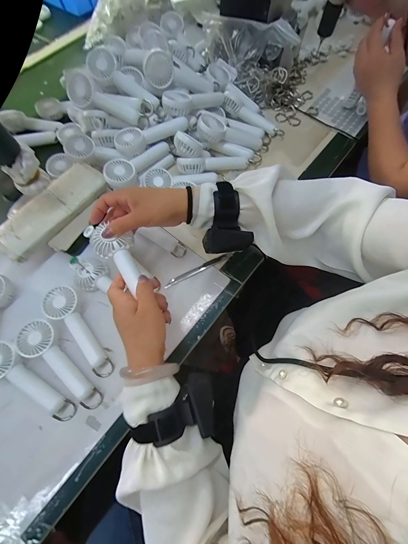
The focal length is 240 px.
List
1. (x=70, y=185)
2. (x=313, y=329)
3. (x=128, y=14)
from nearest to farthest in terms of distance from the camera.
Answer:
(x=313, y=329) < (x=70, y=185) < (x=128, y=14)

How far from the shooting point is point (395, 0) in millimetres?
436

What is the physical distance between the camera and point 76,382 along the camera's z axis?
0.355 meters

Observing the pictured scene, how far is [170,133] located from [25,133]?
358 millimetres

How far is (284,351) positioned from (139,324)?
0.170 meters

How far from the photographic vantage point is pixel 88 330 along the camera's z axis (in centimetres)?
38.4

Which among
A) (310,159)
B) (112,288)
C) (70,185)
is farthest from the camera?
(310,159)

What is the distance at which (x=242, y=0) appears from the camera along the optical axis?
0.504m

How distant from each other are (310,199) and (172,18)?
60.9 cm

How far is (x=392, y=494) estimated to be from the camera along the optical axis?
13.3cm

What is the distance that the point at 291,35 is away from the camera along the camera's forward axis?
49.0 cm

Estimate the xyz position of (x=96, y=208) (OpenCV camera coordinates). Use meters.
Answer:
(-0.154, -0.091, 0.337)

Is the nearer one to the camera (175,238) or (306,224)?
(306,224)

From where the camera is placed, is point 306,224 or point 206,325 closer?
point 306,224

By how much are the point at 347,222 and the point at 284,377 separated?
19.9 cm

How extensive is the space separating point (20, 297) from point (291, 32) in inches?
29.44

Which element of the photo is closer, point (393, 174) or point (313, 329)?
point (313, 329)

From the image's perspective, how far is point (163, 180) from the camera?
0.470m

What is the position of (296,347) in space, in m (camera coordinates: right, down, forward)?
(0.099, 0.081, 0.249)

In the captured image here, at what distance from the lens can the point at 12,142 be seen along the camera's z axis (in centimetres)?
32.2

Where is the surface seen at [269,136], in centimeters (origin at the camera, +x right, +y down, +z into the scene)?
(15.0, -30.9, 53.8)

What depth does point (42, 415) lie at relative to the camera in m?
0.361

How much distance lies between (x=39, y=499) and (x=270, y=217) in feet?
1.612
